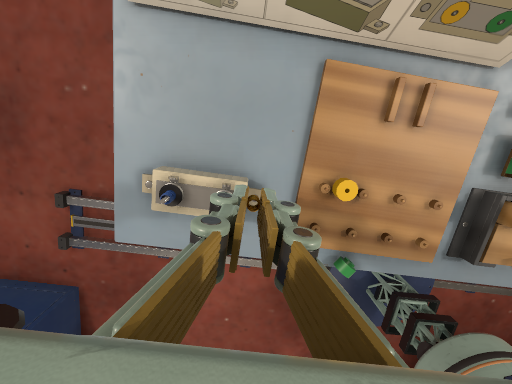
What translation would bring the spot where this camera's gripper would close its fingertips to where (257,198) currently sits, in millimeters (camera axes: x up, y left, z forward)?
(10, -4, 16)

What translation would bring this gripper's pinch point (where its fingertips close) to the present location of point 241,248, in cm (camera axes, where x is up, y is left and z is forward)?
(-6.3, 1.8, 12.3)

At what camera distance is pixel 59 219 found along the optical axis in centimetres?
119.0

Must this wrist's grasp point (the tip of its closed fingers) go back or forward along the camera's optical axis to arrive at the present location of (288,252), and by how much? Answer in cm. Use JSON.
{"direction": "back", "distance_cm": 7.9}

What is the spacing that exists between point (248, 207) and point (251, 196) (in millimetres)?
13

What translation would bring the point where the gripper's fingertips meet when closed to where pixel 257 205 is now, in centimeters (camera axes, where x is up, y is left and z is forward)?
(0.3, -0.4, 2.1)

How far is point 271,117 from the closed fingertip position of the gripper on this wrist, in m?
0.135

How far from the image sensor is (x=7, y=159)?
1108 mm

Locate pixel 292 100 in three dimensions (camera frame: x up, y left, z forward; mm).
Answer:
(109, -44, 275)

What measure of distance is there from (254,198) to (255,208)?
0.40 inches

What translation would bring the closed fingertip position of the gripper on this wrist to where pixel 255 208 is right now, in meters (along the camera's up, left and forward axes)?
(0.001, -0.002, 0.017)

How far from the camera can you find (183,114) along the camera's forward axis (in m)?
0.276

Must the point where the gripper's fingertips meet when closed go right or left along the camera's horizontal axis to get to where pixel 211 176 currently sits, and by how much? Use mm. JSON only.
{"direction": "left", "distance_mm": 50}

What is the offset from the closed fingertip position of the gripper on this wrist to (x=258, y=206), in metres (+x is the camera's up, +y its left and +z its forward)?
(0.003, -0.005, 0.013)

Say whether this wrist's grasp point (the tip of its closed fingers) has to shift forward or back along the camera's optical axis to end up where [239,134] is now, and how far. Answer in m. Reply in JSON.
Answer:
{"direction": "forward", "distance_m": 0.084}

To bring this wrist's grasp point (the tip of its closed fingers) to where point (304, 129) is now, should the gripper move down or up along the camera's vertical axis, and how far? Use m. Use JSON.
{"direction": "up", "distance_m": 0.093}

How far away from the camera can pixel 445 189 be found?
300 millimetres

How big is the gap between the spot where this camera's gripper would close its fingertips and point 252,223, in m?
0.117

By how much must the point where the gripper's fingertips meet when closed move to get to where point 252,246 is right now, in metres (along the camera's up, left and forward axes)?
(-0.060, 0.002, 0.123)
